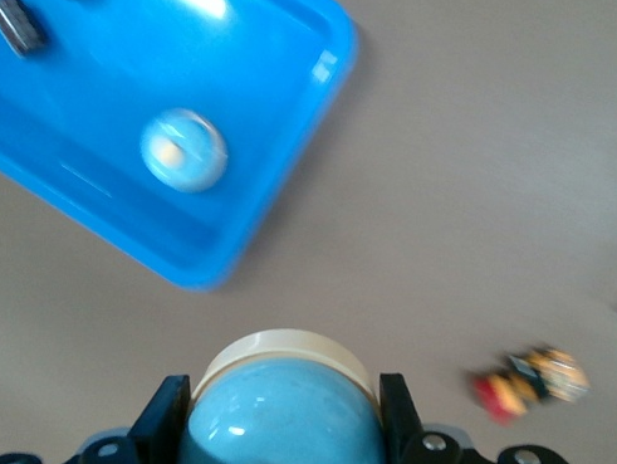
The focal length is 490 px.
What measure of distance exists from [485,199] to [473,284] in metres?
0.073

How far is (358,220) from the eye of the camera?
413 millimetres

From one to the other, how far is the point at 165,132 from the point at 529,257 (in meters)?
0.310

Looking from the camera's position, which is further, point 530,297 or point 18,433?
point 18,433

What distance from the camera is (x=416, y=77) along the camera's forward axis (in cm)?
38.2

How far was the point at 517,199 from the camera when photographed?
1.274ft

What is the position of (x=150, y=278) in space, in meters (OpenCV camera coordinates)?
(-0.147, 0.043, 0.456)

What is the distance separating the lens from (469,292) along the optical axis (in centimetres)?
41.0

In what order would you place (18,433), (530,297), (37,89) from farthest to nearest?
1. (18,433)
2. (37,89)
3. (530,297)

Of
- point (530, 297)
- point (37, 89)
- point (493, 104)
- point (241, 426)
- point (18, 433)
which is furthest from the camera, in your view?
point (18, 433)

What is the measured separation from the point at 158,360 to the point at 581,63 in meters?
0.446

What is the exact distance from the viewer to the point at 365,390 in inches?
5.45

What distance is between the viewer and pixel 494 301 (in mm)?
408

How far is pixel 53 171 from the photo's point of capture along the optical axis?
0.439 metres

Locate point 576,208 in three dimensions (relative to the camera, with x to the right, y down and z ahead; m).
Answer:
(0.214, -0.019, 0.382)

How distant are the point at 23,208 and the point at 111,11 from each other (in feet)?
0.664

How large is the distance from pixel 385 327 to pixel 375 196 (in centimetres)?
11.6

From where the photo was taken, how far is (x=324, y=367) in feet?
0.445

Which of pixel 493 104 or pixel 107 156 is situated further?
pixel 107 156

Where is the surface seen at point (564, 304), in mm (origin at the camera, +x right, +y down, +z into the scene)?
(213, 60, 400)

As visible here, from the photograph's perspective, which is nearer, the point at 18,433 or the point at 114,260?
the point at 114,260

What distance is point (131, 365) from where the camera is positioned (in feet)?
1.571

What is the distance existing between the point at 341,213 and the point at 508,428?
241 millimetres
